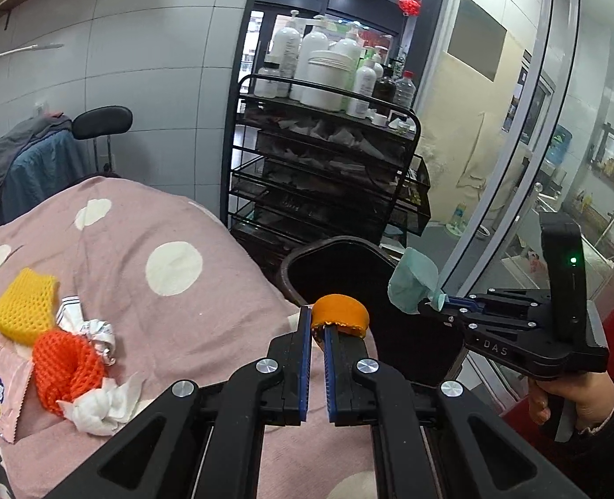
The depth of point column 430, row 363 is 41.6cm.
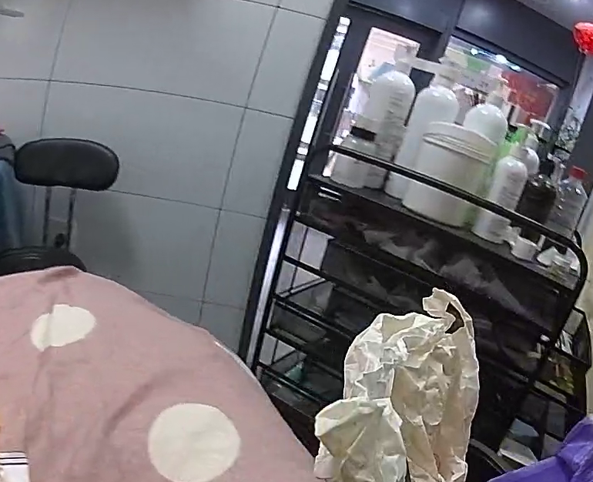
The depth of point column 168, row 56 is 120.5cm.
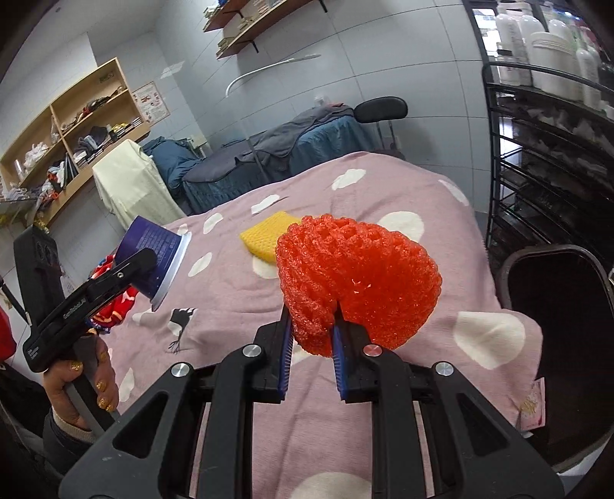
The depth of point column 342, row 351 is 7.9cm.
